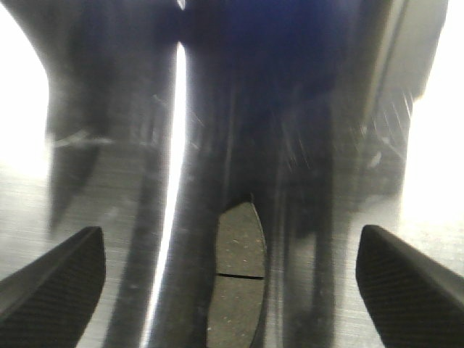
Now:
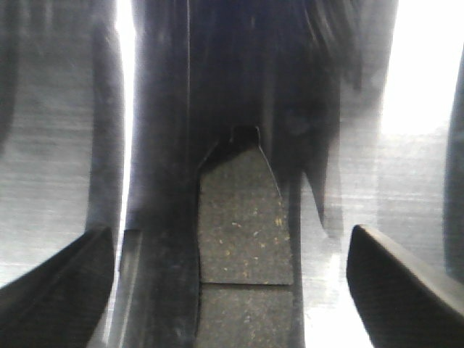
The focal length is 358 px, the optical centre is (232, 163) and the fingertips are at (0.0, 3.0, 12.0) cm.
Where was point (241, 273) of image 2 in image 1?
[236, 268]
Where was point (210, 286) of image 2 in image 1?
[220, 275]
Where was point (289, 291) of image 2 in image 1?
[261, 281]
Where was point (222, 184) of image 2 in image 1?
[230, 219]
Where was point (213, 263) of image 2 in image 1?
[222, 262]
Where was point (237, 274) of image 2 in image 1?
[234, 269]
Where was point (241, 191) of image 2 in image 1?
[239, 223]
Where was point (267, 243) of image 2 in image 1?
[251, 252]
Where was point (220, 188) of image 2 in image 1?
[228, 221]
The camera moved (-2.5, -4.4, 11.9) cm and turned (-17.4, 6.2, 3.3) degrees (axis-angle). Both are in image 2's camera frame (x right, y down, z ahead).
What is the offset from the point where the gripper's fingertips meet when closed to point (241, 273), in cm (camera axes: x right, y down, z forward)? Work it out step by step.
In image 1: (236, 268)
Lens distortion: small
Without the rotation = (236, 268) rotated by (17.4, -6.2, -3.3) degrees = (200, 157)
Disparity in y = 157 - 273 = -116 px
Pixels from centre = 157 - 163 = -6 px
Depth = (focal length × move down - pixels from centre × move ahead) / disparity = (358 × (-4.4) - (-6) × 11.9) / (-116) = (-1575.2 - (-71.4)) / (-116) = -1503.8 / (-116) = 13.0 cm
Right of the camera = (x - centre x) × depth / focal length = (241 - 232) × 13.0 / 358 = 0.3 cm
Down from the camera = (y - centre y) × depth / focal length = (273 - 163) × 13.0 / 358 = 4.0 cm
From the fingertips = (right, down, depth) - fingertips = (0.3, 4.0, 13.0) - (0.0, 3.0, 12.0) = (0.3, 1.0, 1.0) cm
Would closing now pinch that exact spot? maybe
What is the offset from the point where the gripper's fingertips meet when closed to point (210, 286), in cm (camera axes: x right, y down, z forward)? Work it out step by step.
In image 1: (220, 275)
Lens distortion: small
Without the rotation = (220, 275) rotated by (17.4, -6.2, -3.3) degrees = (185, 165)
Disparity in y = 165 - 286 = -121 px
Pixels from centre = 165 - 163 = 2 px
Depth = (focal length × move down - pixels from centre × move ahead) / disparity = (358 × (-4.4) - 2 × 11.9) / (-121) = (-1575.2 - 23.8) / (-121) = -1599 / (-121) = 13.2 cm
Right of the camera = (x - centre x) × depth / focal length = (210 - 232) × 13.2 / 358 = -0.8 cm
Down from the camera = (y - centre y) × depth / focal length = (286 - 163) × 13.2 / 358 = 4.5 cm
From the fingertips = (right, down, depth) - fingertips = (-0.8, 4.5, 13.2) - (0.0, 3.0, 12.0) = (-0.8, 1.5, 1.2) cm
Would closing now pinch that exact spot? no
